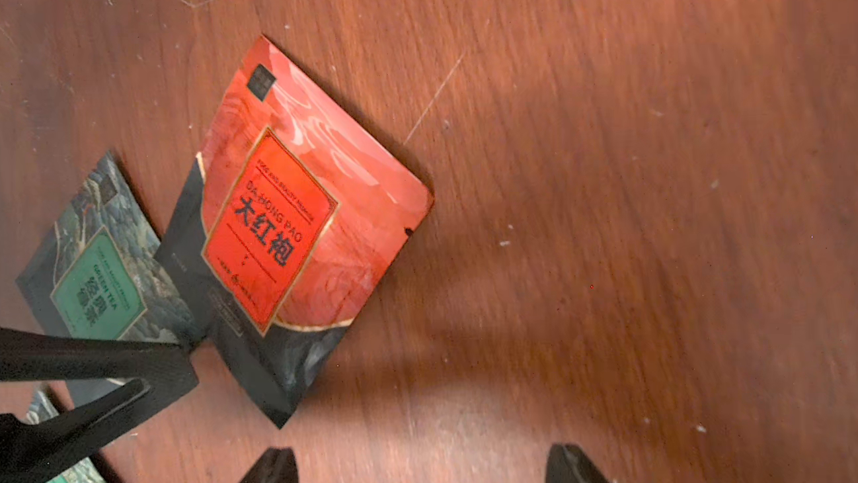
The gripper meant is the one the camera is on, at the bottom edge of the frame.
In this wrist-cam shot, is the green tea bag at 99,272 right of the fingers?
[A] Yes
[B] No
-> [B]
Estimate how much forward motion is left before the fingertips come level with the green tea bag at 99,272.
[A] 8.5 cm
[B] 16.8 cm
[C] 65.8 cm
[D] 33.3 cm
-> [A]
